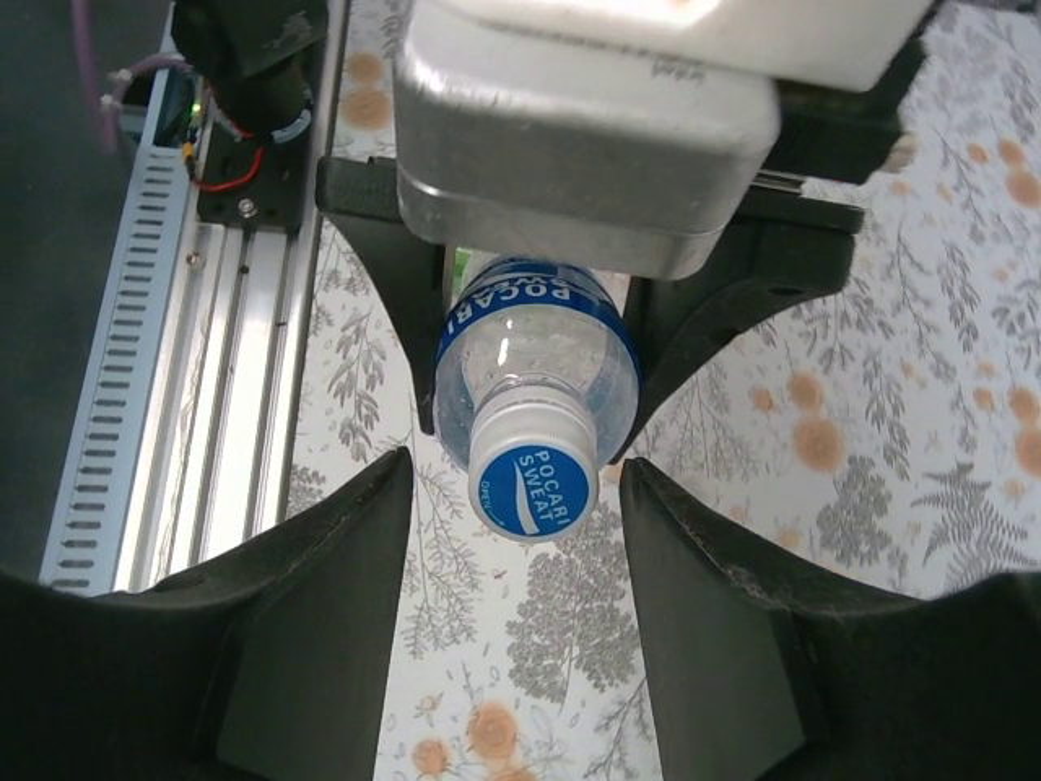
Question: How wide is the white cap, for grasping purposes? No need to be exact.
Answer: My estimate is 28 millimetres.

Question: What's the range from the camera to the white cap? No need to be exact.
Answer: 138 millimetres from the camera.

